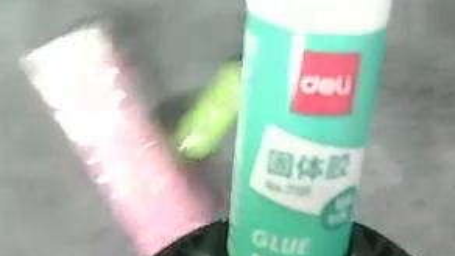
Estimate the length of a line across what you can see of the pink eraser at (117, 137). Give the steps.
Actual size: about 1.8 cm
Edge pixels: (83, 159), (150, 118)
Size in pixels = sqrt((150 - 83)^2 + (159 - 118)^2) = 79 px
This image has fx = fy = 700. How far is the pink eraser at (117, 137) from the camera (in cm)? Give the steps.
Distance from the camera = focal length * actual size / size in pixels = 700 * 1.8 / 79 = 15.9 cm
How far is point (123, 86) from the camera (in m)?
0.16
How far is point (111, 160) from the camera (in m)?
0.17
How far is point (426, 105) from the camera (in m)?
0.18
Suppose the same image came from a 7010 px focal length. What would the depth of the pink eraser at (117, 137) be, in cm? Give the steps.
Distance from the camera = focal length * actual size / size in pixels = 7010 * 1.8 / 79 = 159.7 cm
